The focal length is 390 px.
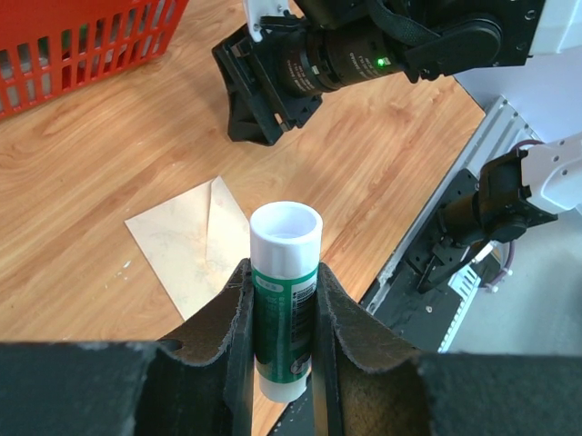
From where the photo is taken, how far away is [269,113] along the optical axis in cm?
37.2

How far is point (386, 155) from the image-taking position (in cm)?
55.0

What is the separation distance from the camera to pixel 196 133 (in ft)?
1.45

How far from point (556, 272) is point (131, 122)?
0.66 meters

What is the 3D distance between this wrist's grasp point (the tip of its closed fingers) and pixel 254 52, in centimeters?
23.4

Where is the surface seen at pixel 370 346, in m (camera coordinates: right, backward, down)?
(0.015, -0.075, 0.025)

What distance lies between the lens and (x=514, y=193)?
419 millimetres

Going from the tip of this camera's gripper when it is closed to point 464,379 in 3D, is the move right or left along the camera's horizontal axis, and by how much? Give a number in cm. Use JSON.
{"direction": "right", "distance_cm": 1.6}

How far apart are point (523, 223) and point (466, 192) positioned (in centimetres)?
15.5

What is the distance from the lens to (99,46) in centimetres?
34.8

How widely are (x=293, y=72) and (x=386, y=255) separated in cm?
26.8

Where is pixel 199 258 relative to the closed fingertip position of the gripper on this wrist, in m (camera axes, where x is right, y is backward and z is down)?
(-0.091, -0.249, 0.022)

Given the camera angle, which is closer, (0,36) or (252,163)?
(0,36)

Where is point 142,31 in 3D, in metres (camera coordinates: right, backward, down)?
(-0.141, -0.370, -0.177)

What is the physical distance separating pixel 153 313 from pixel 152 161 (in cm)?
15.6

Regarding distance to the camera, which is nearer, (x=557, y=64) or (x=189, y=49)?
(x=189, y=49)

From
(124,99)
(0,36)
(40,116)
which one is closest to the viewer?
(0,36)

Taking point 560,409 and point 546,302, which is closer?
point 560,409

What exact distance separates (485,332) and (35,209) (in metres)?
0.55

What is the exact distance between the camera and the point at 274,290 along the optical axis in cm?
10.7

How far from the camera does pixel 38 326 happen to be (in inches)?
12.89

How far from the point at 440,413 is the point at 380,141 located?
54.7cm

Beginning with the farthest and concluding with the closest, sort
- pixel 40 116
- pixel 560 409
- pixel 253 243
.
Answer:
pixel 40 116
pixel 253 243
pixel 560 409

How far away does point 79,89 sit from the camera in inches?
15.75

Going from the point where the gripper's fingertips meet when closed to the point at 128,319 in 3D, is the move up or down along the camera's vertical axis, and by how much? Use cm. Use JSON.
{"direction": "down", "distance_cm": 7.4}

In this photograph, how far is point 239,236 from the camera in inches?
16.64

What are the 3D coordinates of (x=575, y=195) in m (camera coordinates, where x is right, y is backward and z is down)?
(0.282, -0.387, -0.022)
